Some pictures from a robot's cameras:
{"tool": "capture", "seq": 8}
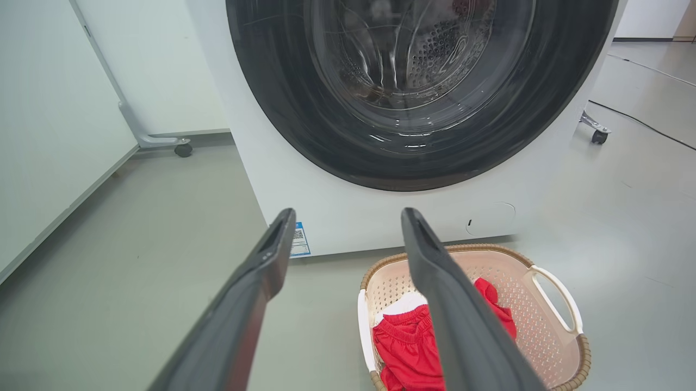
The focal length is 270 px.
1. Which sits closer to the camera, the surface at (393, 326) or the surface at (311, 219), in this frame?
The surface at (393, 326).
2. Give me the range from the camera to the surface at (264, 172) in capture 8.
19.3 inches.
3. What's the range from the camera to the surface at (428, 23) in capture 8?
14.9 inches.
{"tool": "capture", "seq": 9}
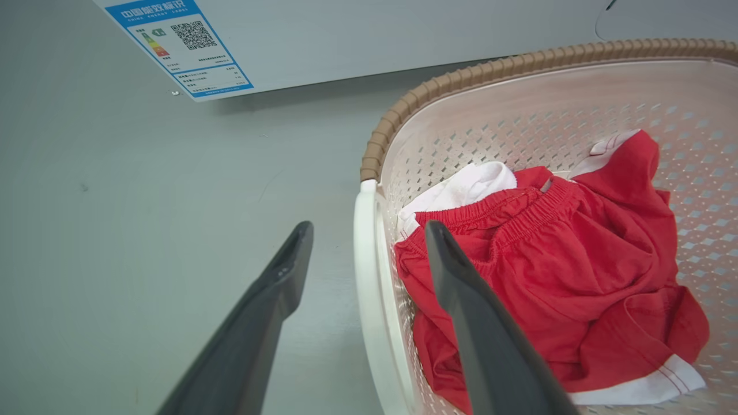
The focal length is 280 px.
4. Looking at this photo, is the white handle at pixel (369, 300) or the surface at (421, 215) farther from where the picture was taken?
The surface at (421, 215).
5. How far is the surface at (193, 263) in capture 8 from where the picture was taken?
27.5 inches.
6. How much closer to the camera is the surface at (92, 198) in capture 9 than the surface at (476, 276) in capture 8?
6.2 inches.
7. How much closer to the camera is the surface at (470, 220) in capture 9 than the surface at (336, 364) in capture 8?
9.9 inches.
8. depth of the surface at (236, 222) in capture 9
12.8 inches.
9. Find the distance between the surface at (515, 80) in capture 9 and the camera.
6.6 inches.
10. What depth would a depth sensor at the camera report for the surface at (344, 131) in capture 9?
13.6 inches.
